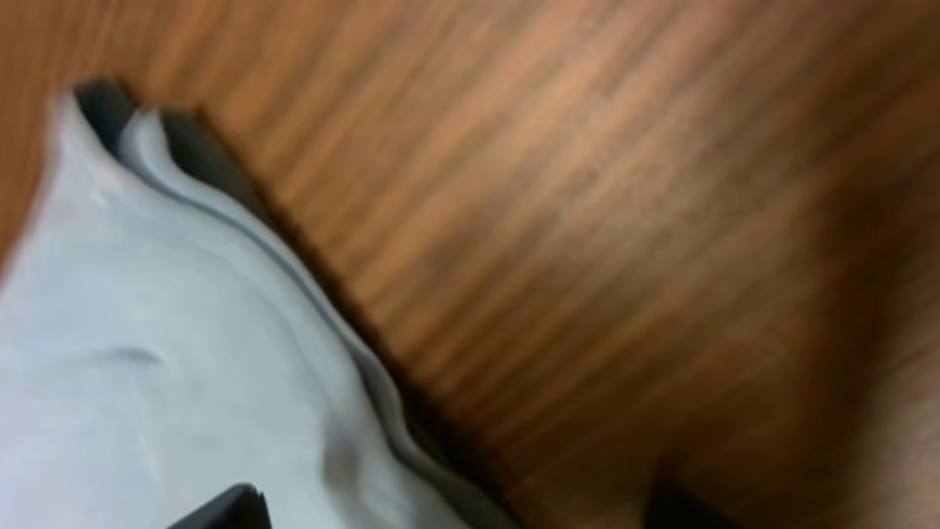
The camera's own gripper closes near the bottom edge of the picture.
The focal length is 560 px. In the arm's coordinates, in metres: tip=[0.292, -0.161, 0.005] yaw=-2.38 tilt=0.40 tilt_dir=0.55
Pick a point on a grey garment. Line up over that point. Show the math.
Grey garment: at (170, 150)
Spot straight below the gripper: (485, 468)
Gap right in the image ≈ -0.063 m
Gap up in the image ≈ 0.057 m
Image right, in the arm's axes = (cos(yaw), sin(yaw)) = (cos(-2.38), sin(-2.38)) = (-0.724, -0.690)
Image up, in the arm's axes = (-sin(yaw), cos(yaw)) = (0.690, -0.724)
Move = gap right × image right + gap up × image up = -0.063 × (-0.724, -0.690) + 0.057 × (0.690, -0.724) = (0.085, 0.002) m
New position = tip + move = (0.292, -0.161) + (0.085, 0.002) = (0.377, -0.159) m
Length of the move = √(0.085² + 0.002²) = 0.085 m
Lined up already (within 0.02 m)? 0.085 ≥ 0.02, so no
